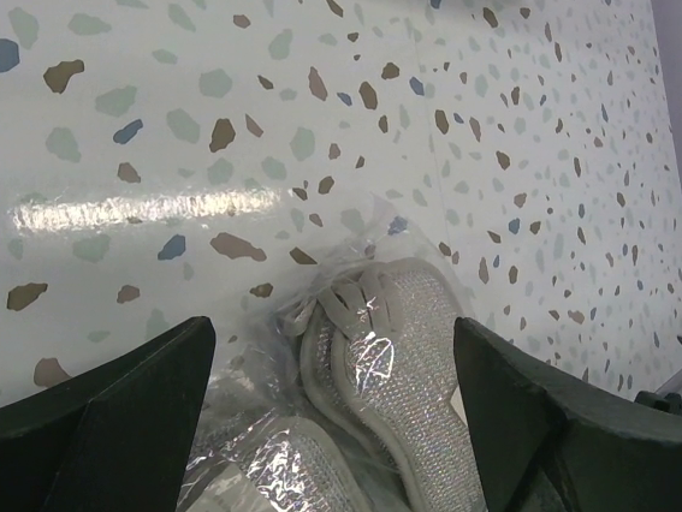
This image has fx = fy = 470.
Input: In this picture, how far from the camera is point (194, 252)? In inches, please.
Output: 9.2
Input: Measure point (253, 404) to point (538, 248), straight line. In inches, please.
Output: 11.4
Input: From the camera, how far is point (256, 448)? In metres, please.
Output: 0.187
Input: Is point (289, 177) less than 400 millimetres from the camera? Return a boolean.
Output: True
